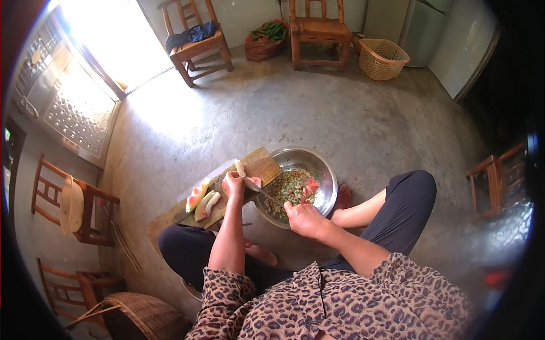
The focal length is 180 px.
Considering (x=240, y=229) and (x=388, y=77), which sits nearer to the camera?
(x=240, y=229)

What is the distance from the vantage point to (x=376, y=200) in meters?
0.45

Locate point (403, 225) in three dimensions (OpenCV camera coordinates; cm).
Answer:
(32.5, 16.1, 31.4)

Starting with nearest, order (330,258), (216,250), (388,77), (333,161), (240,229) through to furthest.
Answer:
(216,250)
(240,229)
(330,258)
(333,161)
(388,77)

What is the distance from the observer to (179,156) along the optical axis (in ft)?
3.05

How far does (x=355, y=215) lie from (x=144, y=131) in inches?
56.10

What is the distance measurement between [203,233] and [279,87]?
3.136ft

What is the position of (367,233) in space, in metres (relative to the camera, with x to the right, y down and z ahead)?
(0.259, 0.199, 0.389)

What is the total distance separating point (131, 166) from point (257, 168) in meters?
1.00

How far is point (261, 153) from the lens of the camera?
0.65 meters

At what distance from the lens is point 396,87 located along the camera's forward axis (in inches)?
39.53

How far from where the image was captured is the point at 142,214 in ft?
2.65

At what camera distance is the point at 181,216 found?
1.901ft

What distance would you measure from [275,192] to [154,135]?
0.93 meters

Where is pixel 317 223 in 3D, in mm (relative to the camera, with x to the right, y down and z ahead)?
(106, 146, 369)

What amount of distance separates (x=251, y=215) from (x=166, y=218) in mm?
376

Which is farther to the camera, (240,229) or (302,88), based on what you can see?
(302,88)

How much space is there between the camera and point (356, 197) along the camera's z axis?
0.75 meters

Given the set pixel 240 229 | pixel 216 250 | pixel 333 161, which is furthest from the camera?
pixel 333 161

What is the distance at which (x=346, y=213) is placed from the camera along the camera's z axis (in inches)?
22.37

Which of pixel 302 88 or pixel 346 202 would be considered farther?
pixel 302 88

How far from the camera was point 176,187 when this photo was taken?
86.3cm

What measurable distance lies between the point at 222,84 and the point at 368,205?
1.14m
